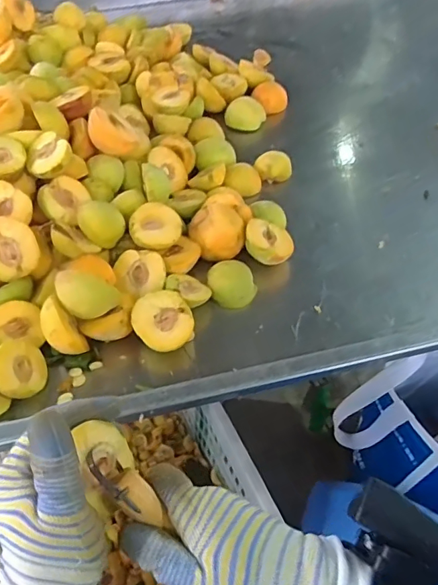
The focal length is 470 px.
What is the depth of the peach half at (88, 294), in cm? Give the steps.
Edge pixels: (55, 293), (121, 293)
Physical size ~ 6.9 cm
Size in pixels = 121 - 55 = 66 px
Distance from the camera = focal length * physical size / size in pixels = 470 * 6.9 / 66 = 49.1 cm
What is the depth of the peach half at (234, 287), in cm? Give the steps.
Edge pixels: (207, 285), (256, 285)
Physical size ~ 5.9 cm
Size in pixels = 256 - 207 = 49 px
Distance from the camera = focal length * physical size / size in pixels = 470 * 5.9 / 49 = 56.6 cm
